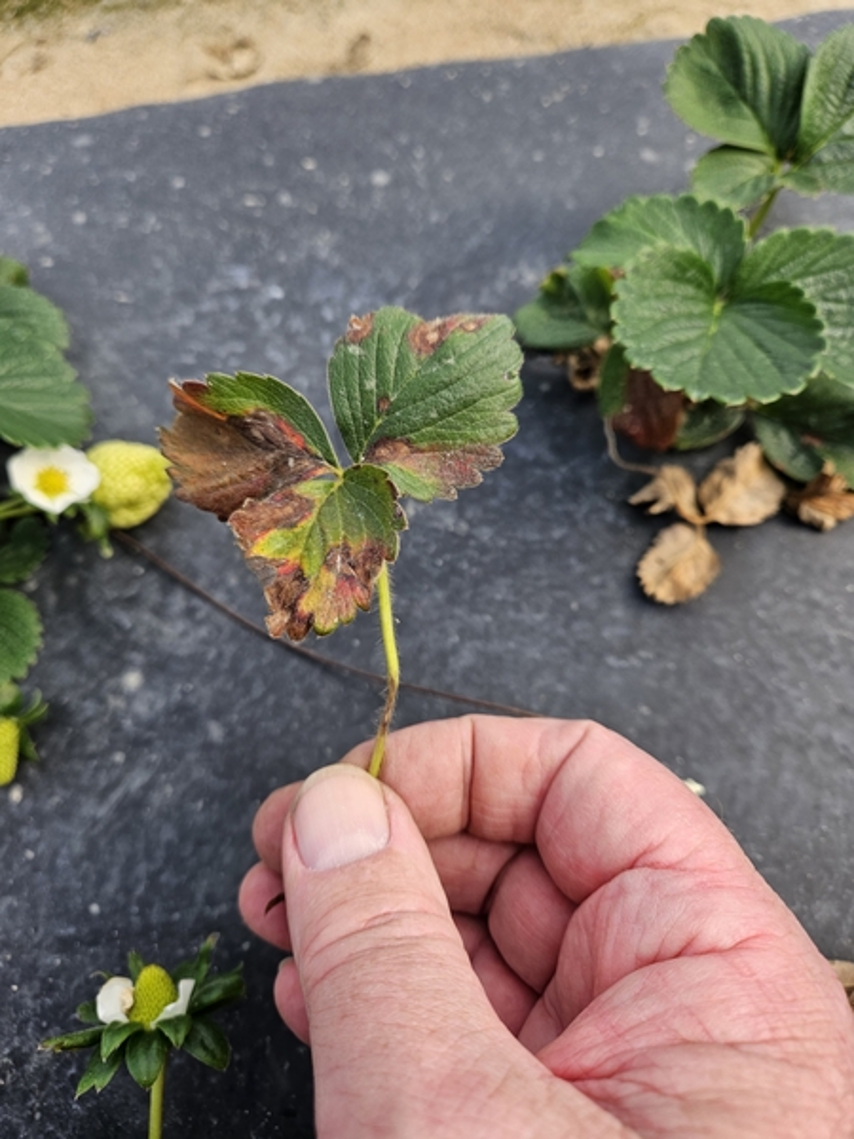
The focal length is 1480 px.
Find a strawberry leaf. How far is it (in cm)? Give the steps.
Pixel: (426, 397)
Endpoints: (331, 361), (515, 429)
Span in the image = sqrt((515 - 331)**2 + (429 - 361)**2) = 196 px
Actual span ~ 4.0 cm
Distance from the camera = focal length * actual span / span in the image = 1480 * 4.0 / 196 = 30.2 cm
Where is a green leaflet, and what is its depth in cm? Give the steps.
Pixel: (714, 331)
Endpoints: (617, 298), (815, 363)
Span in the image = sqrt((815 - 617)**2 + (363 - 298)**2) = 208 px
Actual span ~ 5.3 cm
Distance from the camera = focal length * actual span / span in the image = 1480 * 5.3 / 208 = 37.7 cm
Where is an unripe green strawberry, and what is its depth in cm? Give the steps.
Pixel: (129, 481)
Endpoints: (116, 439), (141, 522)
Span in the image = sqrt((141 - 116)**2 + (522 - 439)**2) = 87 px
Actual span ~ 2.4 cm
Distance from the camera = focal length * actual span / span in the image = 1480 * 2.4 / 87 = 40.8 cm
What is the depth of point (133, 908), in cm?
39.7
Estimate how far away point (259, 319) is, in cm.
48.0
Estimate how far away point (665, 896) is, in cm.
30.6
